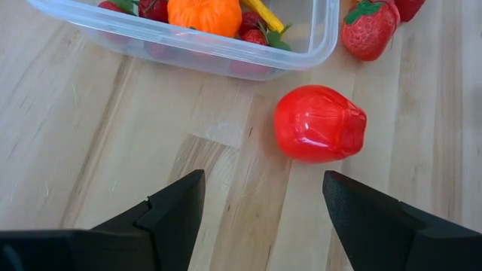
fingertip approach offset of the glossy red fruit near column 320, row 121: 51 millimetres
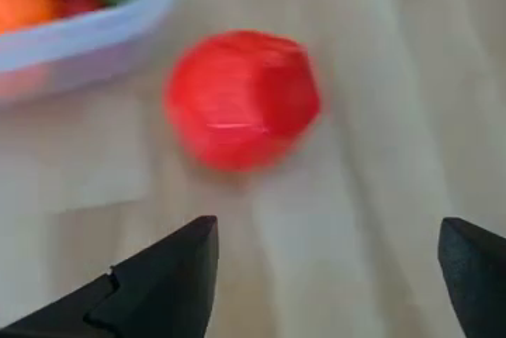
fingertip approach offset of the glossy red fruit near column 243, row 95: 60 millimetres
